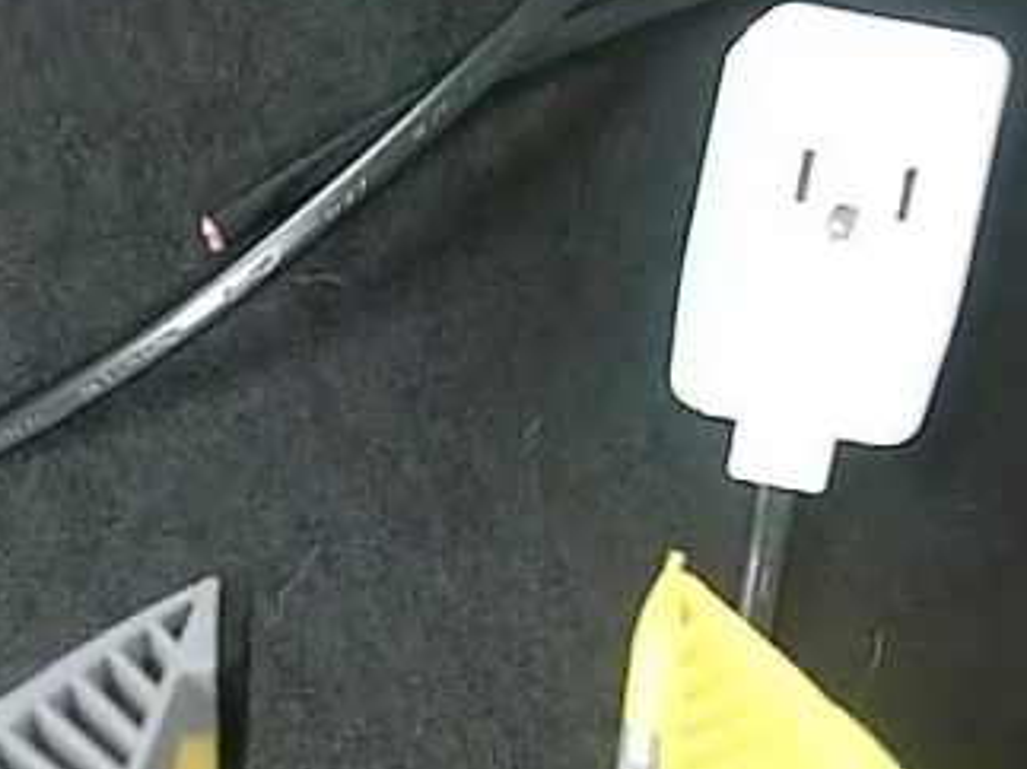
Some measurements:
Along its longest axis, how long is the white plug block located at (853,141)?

roughly 0.057 m

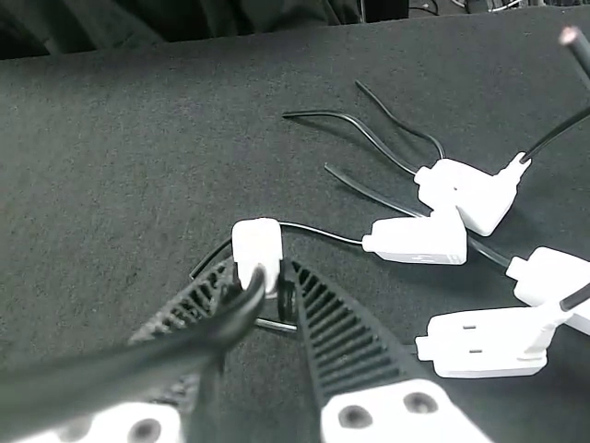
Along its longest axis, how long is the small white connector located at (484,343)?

roughly 0.062 m

